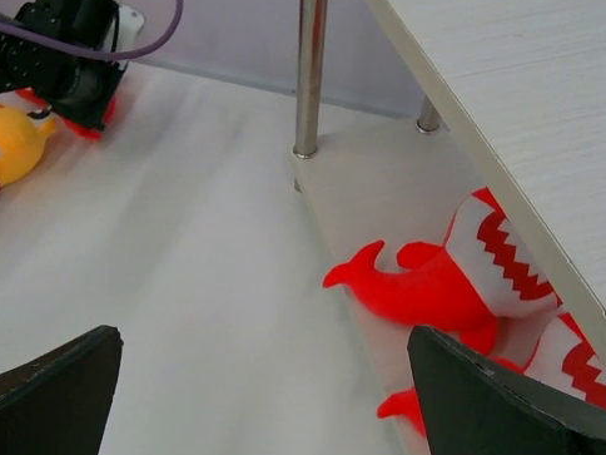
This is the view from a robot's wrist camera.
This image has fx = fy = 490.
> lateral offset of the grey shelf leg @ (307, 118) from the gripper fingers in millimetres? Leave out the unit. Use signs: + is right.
40
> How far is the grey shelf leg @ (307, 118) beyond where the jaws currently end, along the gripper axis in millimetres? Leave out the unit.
395
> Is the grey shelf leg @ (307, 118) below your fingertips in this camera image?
no
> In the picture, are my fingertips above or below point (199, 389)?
above
